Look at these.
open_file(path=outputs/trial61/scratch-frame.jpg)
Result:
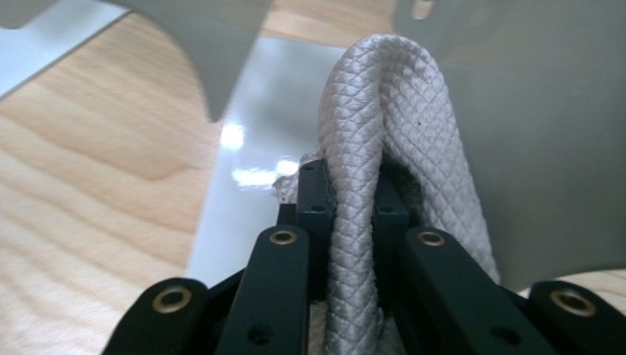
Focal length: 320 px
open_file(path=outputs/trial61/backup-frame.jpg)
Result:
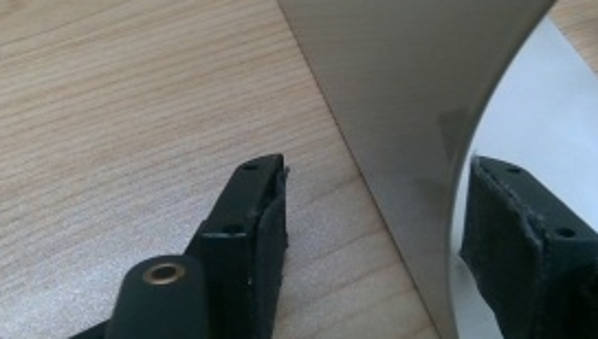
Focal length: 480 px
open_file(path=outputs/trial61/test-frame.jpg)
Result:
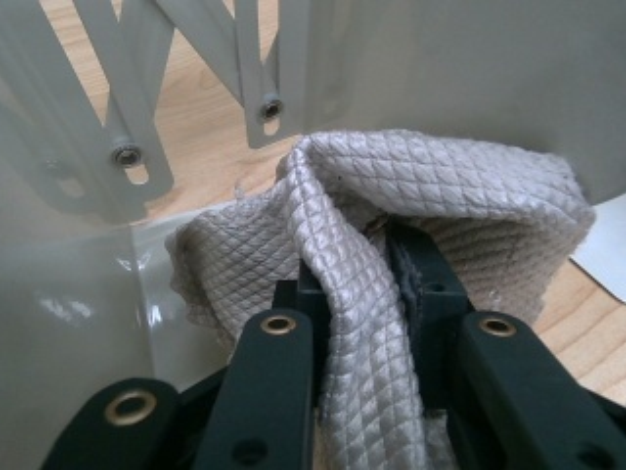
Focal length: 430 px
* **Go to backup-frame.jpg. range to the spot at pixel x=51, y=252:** 10.8 centimeters
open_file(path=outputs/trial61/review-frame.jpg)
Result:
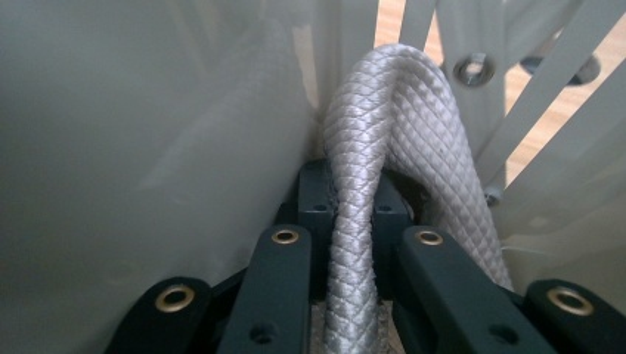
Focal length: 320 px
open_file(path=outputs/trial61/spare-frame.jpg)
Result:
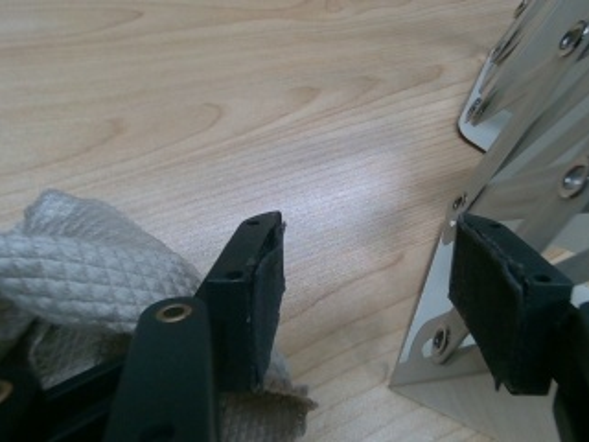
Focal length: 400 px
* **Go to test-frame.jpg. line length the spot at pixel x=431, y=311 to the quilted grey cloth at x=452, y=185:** 2.7 centimeters
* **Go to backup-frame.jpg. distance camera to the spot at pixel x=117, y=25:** 14.4 centimeters
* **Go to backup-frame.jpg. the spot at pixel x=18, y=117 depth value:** 12.6 centimeters
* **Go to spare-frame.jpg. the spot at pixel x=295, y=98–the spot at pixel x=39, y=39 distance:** 11.2 centimeters
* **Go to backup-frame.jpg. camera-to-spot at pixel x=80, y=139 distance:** 12.3 centimeters
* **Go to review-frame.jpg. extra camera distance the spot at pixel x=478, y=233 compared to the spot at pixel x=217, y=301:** 3.2 centimeters
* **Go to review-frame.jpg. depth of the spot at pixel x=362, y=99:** 8.9 centimeters
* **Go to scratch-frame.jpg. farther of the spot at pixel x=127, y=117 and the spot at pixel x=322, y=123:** the spot at pixel x=127, y=117
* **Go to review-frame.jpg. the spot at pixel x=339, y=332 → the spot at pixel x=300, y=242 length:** 2.3 centimeters
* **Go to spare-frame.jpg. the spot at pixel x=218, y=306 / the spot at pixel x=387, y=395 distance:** 9.9 centimeters
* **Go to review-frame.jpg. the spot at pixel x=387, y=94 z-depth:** 9.1 centimeters
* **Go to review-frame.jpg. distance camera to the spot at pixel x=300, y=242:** 7.0 centimeters
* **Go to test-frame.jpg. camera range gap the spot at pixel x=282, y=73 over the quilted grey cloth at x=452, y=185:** 6.1 centimeters
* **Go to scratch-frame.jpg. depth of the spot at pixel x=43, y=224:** 11.4 centimeters
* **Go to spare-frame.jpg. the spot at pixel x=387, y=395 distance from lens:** 14.6 centimeters
